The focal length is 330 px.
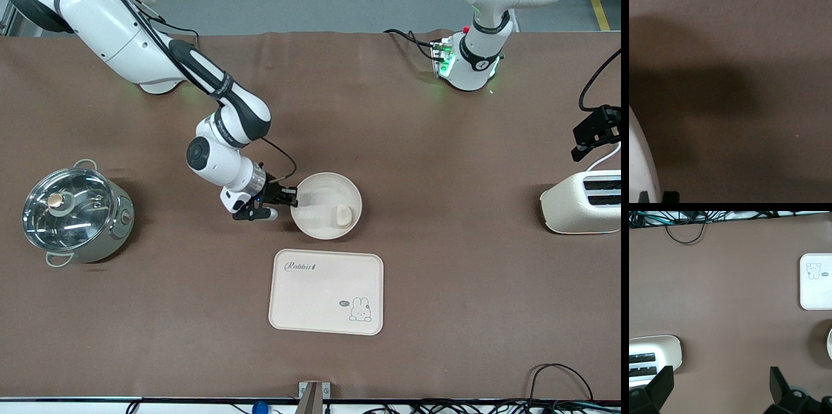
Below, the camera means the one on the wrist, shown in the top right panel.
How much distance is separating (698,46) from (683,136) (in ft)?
0.185

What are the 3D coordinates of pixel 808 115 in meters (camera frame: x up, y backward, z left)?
(-0.007, -0.175, -0.039)

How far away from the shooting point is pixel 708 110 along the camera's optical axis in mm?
193

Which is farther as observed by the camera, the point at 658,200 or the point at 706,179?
the point at 706,179

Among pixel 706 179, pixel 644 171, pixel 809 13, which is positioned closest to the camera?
pixel 644 171

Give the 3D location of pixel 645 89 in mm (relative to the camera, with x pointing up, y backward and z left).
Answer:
(8, -205, 55)

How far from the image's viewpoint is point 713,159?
0.199 meters

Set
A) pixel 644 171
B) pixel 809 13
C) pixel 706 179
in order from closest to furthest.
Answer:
pixel 644 171
pixel 809 13
pixel 706 179

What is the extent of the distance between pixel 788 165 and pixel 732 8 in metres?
0.090

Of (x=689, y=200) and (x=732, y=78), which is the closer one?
(x=732, y=78)

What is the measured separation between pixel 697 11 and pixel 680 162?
0.094m

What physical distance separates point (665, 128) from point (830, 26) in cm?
11.2

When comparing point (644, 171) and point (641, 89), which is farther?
point (641, 89)

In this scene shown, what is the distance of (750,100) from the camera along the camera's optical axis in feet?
0.602

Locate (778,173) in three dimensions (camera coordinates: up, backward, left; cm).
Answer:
(-4.0, -18.6, -2.5)

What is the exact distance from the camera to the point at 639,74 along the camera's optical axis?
0.205 metres

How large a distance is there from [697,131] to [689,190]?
0.132 ft

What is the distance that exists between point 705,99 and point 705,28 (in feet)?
0.135

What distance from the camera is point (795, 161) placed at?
0.182 metres

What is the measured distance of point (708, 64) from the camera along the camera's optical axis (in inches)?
7.41

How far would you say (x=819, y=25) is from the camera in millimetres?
165

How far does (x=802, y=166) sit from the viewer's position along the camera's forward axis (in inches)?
7.13

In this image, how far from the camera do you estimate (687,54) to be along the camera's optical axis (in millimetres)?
192
